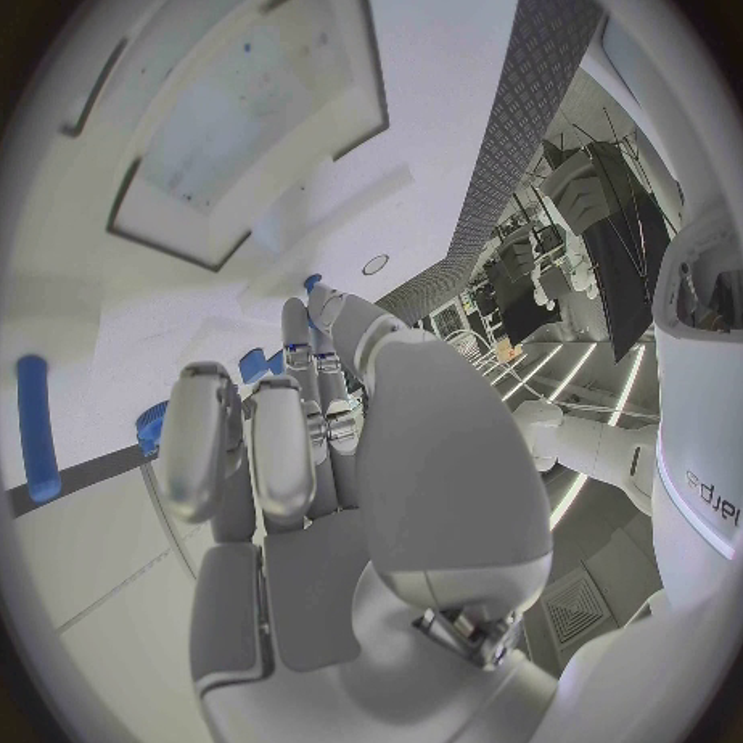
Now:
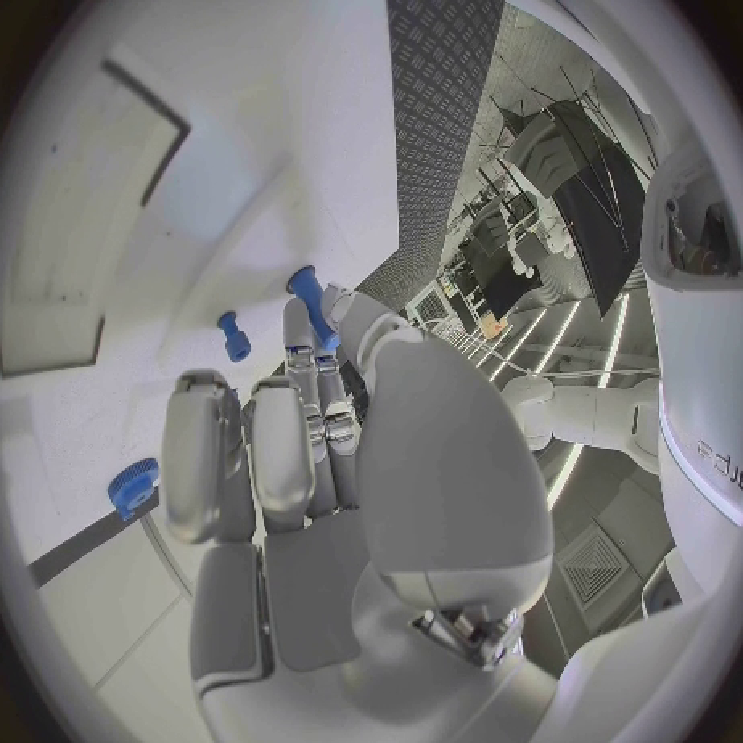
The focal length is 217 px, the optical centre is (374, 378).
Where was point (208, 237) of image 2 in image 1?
[331, 200]
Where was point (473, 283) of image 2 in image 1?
[493, 305]
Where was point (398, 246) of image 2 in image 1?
[444, 257]
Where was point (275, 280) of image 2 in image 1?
[356, 256]
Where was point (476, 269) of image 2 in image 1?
[498, 291]
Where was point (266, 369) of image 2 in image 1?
hidden
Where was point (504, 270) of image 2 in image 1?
[525, 298]
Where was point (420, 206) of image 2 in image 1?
[471, 222]
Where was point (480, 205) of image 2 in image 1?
[509, 228]
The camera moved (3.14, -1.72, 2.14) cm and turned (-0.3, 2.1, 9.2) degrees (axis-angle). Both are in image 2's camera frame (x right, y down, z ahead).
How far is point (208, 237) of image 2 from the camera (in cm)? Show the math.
In image 1: (331, 200)
Lens distortion: too large to triangulate
Depth by eye ~ 6.2 cm
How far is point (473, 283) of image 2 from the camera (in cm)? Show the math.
In image 1: (493, 305)
Lens distortion: too large to triangulate
Depth by eye ~ 288.4 cm
